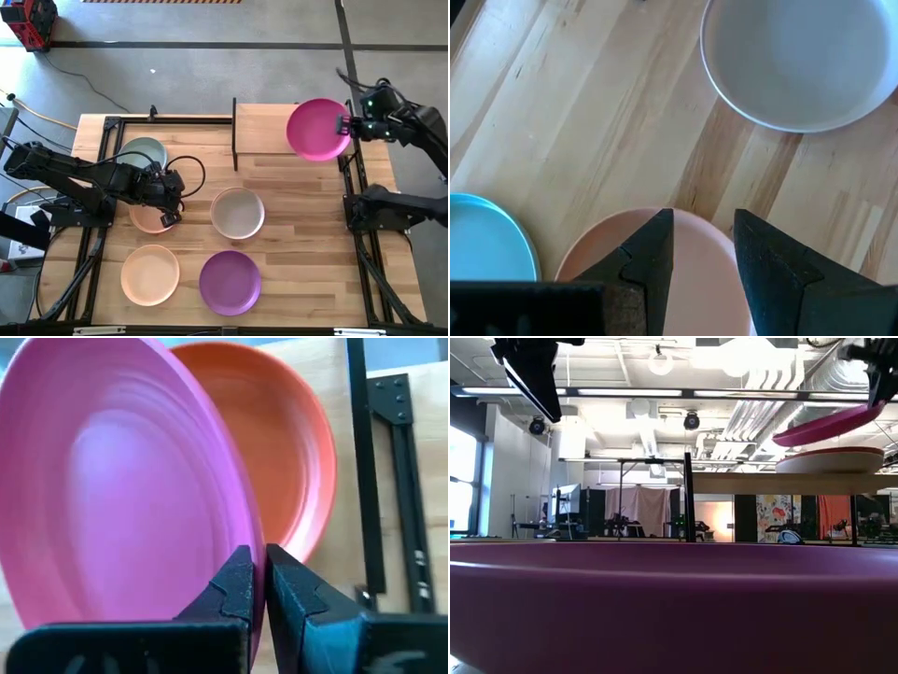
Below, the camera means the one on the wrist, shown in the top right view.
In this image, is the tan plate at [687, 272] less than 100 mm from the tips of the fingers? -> Nope.
